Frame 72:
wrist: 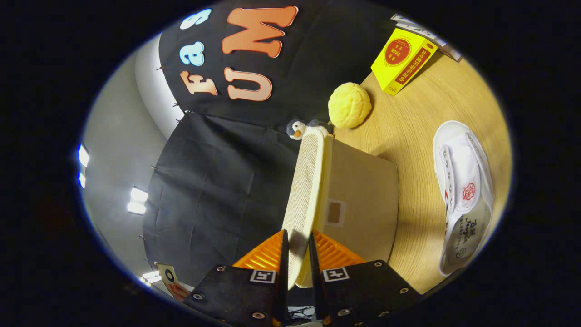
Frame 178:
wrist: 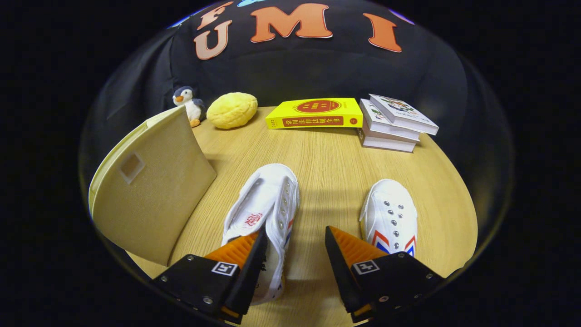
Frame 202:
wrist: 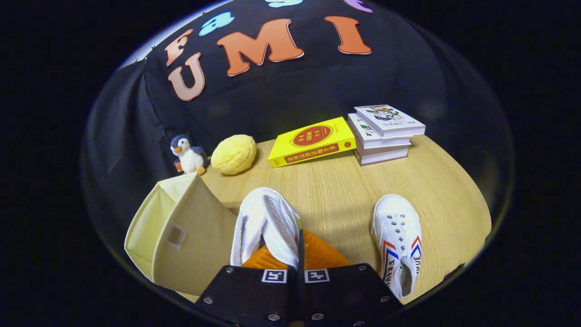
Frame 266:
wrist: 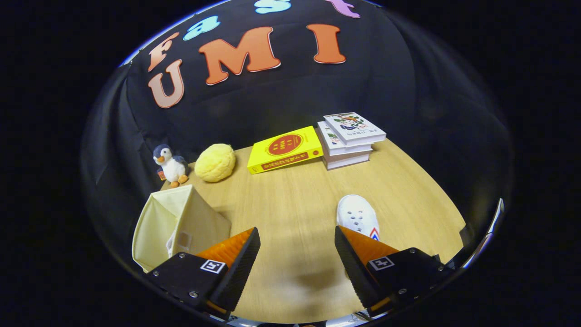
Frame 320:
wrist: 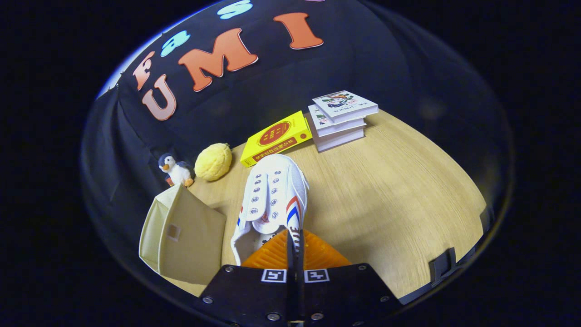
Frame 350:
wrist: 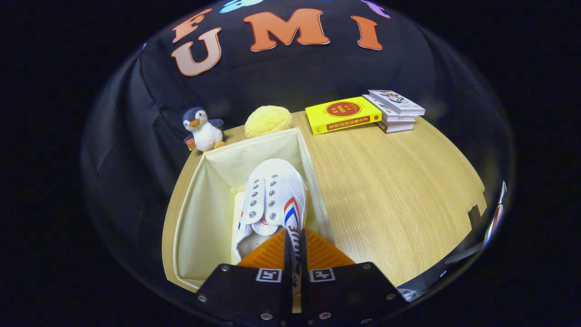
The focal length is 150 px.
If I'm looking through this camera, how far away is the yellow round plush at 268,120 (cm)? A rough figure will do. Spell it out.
Forty-three centimetres.
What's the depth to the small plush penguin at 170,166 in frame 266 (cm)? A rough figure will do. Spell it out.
Fifty centimetres.
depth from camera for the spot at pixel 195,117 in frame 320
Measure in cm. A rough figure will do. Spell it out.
Sixty-five centimetres.
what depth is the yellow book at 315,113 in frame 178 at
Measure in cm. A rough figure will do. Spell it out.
Thirty-six centimetres.
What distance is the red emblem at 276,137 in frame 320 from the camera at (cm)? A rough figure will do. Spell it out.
Forty-eight centimetres.
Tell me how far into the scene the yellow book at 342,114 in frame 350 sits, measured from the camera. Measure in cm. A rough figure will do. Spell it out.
Forty-seven centimetres.
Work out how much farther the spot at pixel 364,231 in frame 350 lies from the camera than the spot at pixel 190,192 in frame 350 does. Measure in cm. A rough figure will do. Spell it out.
Four centimetres.
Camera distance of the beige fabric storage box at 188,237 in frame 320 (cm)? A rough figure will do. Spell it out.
Twenty-one centimetres.
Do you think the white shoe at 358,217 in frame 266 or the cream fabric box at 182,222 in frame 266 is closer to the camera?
The cream fabric box.
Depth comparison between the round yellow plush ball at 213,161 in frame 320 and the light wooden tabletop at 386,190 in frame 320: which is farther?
The round yellow plush ball.
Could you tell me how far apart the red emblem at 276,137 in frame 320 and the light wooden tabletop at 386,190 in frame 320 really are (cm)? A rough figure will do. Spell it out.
Thirty-seven centimetres.
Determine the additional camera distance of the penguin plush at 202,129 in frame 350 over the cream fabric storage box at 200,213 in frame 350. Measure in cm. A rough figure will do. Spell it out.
Twenty-seven centimetres.
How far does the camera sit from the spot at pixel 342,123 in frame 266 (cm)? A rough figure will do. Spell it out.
Fifty-two centimetres.
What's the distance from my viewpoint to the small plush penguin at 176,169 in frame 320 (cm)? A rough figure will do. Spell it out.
Fifty-six centimetres.
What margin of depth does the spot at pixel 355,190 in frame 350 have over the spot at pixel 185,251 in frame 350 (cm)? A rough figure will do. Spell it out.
Eighteen centimetres.
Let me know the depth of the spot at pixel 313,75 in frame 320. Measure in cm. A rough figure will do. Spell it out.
Fifty-five centimetres.
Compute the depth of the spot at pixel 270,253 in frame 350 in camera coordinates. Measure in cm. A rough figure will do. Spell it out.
Ten centimetres.
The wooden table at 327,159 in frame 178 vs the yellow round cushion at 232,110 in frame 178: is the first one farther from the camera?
No.
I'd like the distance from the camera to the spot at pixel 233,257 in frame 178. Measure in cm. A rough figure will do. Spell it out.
Eight centimetres.
